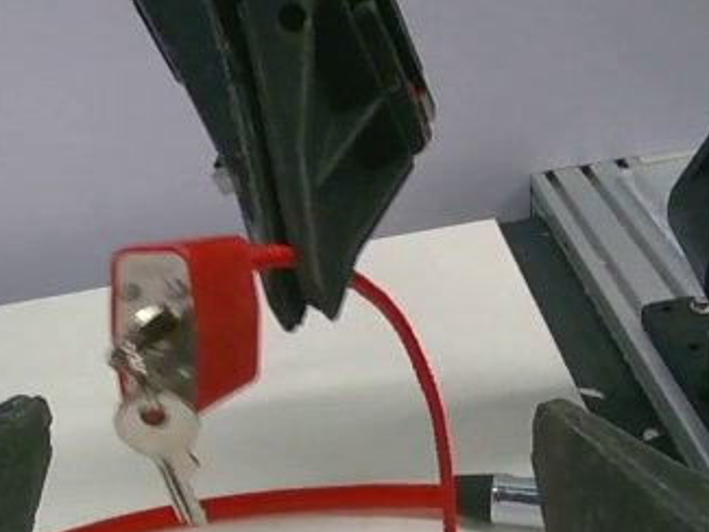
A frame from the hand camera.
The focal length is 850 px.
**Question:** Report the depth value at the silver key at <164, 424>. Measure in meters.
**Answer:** 0.150 meters

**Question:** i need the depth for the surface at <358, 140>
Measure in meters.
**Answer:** 0.264 meters

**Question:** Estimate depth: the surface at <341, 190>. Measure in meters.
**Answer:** 0.247 meters

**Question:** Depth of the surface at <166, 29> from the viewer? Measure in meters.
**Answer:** 0.240 meters

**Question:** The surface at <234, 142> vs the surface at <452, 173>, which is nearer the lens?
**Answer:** the surface at <234, 142>

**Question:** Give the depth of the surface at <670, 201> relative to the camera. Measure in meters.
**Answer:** 0.435 meters

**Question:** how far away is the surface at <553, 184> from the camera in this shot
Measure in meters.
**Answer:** 0.717 meters

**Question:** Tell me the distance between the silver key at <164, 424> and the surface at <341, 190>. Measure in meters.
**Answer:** 0.113 meters

